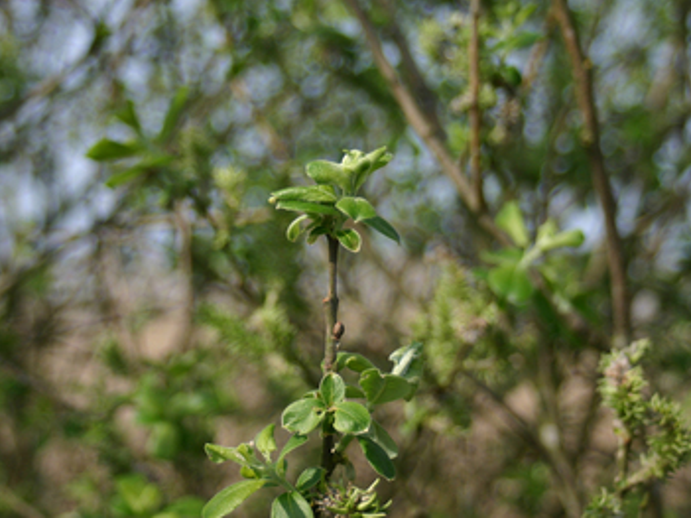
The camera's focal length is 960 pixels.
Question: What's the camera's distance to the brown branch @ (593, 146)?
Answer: 51.8 centimetres

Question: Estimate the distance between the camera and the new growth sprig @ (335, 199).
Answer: 34.9 centimetres

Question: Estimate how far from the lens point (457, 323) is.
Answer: 47.5 centimetres

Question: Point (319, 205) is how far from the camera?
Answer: 34.7 centimetres

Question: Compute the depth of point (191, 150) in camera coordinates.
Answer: 56.4 centimetres

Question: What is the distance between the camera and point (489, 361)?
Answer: 53.5 centimetres

